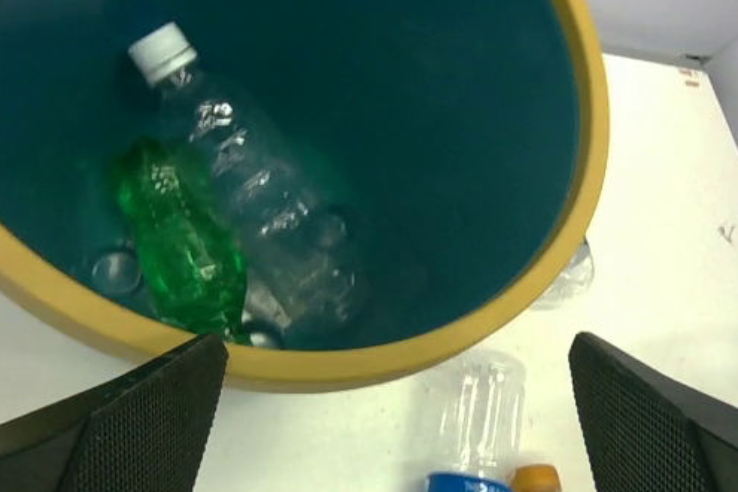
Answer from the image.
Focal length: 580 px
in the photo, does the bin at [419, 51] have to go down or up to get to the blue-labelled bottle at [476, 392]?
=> Down
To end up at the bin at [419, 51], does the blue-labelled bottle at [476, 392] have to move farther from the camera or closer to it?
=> Closer
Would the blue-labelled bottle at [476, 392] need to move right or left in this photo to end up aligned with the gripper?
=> Left
